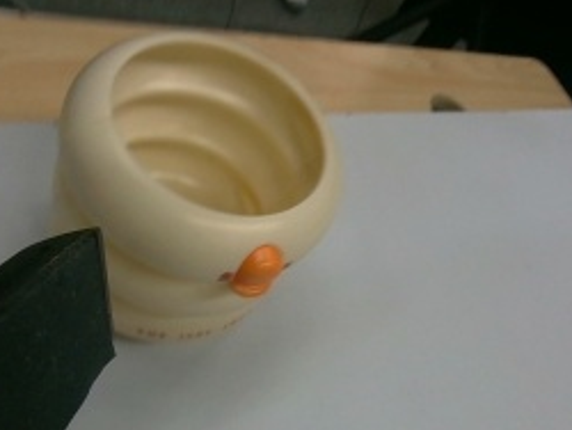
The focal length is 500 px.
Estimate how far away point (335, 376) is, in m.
0.258
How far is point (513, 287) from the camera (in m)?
0.355
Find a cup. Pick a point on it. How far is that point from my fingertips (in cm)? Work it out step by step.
Where the fingertips would meet: at (349, 262), depth ≈ 11.4 cm
Cup: at (197, 184), depth ≈ 21.7 cm
Forward = object depth − fingertip depth = 21.7 − 11.4 = 10.3 cm
Right of the fingertips ≈ -5.7 cm
Down from the fingertips ≈ -2.7 cm
Total distance = √(forward² + right² + down²) = √(10.3² + (-5.7)² + (-2.7)²) = 12.1 cm
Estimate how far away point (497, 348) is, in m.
0.320
